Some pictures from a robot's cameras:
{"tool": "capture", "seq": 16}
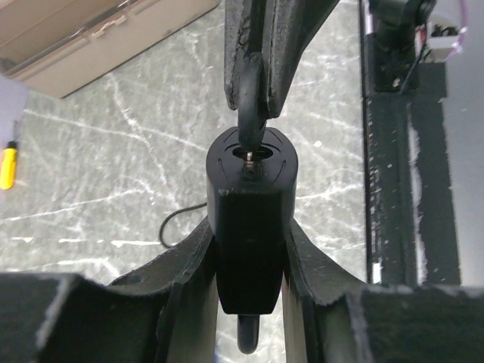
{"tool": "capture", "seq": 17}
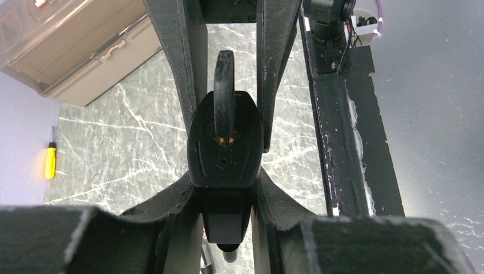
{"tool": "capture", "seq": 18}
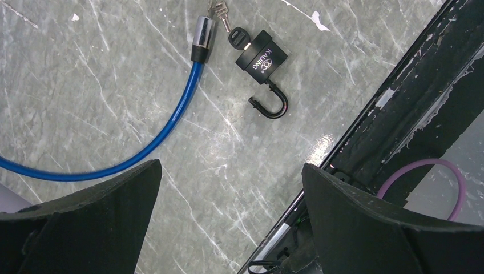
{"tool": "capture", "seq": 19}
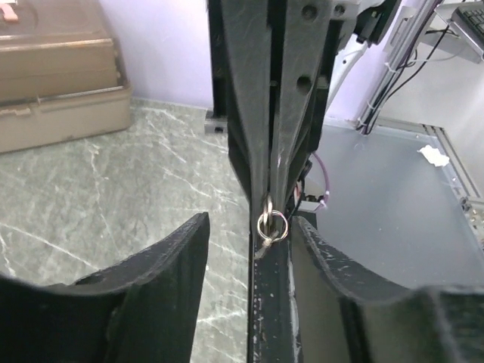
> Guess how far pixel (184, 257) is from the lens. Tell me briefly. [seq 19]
Pixel (184, 257) has a depth from the camera of 0.120 meters.
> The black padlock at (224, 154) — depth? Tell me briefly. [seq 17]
The black padlock at (224, 154) sits 0.095 meters from the camera.
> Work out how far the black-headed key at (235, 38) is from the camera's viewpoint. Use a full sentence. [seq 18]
Along the camera's viewing axis, the black-headed key at (235, 38) is 0.333 meters out.
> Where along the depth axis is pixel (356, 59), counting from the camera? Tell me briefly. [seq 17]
Along the camera's viewing axis, pixel (356, 59) is 0.521 meters out.
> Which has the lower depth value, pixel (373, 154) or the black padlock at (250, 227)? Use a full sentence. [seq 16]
In the comparison between pixel (373, 154) and the black padlock at (250, 227), the closer to the camera is the black padlock at (250, 227).
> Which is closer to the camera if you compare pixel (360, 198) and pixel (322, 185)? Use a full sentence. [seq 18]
Pixel (360, 198) and pixel (322, 185) differ in depth, and the closer of them is pixel (360, 198).
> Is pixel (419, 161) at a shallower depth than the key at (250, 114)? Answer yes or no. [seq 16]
no
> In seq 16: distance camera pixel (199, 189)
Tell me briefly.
Pixel (199, 189) has a depth from the camera of 0.575 meters.
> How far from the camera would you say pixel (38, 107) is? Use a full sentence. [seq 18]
Seen from the camera, pixel (38, 107) lies at a depth of 0.403 meters.
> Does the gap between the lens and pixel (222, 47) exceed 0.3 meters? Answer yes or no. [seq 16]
yes
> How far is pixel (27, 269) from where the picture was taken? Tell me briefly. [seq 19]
From the lens, pixel (27, 269) is about 0.511 meters away.
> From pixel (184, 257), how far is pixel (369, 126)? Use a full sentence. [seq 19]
The real-world distance between pixel (184, 257) and pixel (369, 126) is approximately 0.851 meters.
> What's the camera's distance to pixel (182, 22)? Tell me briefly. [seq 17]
The image puts pixel (182, 22) at a depth of 0.098 meters.
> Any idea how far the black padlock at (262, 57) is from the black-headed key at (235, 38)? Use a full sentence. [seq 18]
The black padlock at (262, 57) and the black-headed key at (235, 38) sit about 0.047 meters from each other.
